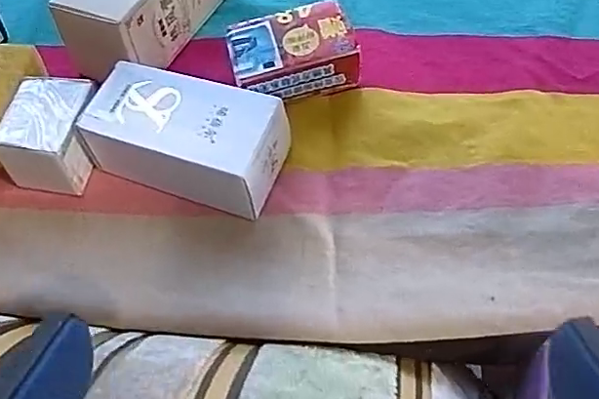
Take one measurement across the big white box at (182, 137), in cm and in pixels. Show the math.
True size: about 5.0 cm
Edge pixels: (165, 191), (201, 79)
Apparent size = sqrt((201 - 165)^2 + (191 - 79)^2) = 118 px
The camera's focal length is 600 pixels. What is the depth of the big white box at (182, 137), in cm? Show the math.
Depth = focal length * true size / apparent size = 600 * 5.0 / 118 = 25.4 cm
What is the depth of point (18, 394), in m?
0.080
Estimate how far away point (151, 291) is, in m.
0.236
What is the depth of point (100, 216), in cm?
25.8
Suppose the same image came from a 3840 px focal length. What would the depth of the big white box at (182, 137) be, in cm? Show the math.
Depth = focal length * true size / apparent size = 3840 * 5.0 / 118 = 162.7 cm
